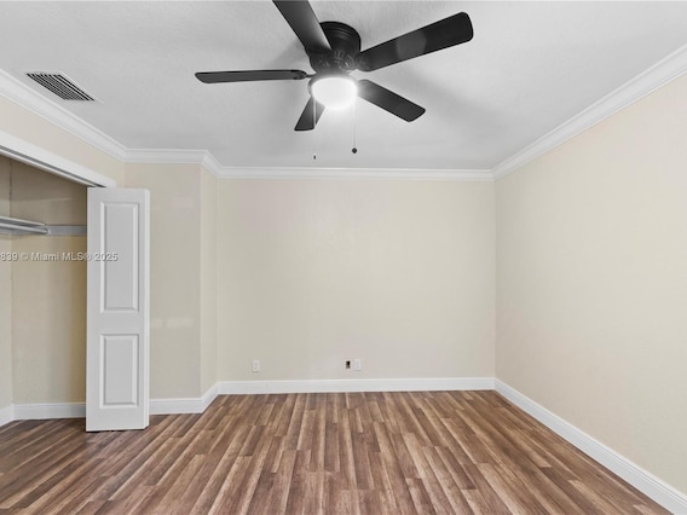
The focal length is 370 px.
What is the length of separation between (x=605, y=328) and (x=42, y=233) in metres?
4.90

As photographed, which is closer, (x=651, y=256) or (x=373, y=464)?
(x=651, y=256)

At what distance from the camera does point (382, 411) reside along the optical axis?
12.0ft

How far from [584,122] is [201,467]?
384cm

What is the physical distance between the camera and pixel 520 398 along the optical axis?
3734 mm

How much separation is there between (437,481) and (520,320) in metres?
2.02

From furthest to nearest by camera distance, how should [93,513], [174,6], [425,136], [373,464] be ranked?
[425,136] > [373,464] > [93,513] > [174,6]

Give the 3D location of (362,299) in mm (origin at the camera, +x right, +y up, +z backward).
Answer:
(224, -494, -4345)

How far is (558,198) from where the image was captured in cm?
317

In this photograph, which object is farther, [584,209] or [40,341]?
[40,341]

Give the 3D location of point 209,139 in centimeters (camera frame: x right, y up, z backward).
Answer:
(-122, 108, -338)

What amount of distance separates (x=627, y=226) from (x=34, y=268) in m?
5.01

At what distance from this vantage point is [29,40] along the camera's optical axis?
1924 millimetres

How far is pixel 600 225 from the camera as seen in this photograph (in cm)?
268

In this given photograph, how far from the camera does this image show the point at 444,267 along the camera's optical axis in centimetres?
439

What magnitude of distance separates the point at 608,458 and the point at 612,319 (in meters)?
0.98

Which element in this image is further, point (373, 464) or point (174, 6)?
point (373, 464)

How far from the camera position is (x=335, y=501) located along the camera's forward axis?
225 cm

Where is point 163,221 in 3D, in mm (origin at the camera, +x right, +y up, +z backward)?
(-1807, 360, -3726)

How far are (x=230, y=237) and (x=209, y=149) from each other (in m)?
1.06

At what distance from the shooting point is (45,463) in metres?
2.77

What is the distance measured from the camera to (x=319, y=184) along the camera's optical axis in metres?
4.36

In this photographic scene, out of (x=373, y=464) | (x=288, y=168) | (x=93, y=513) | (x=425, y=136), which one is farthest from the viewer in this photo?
(x=288, y=168)
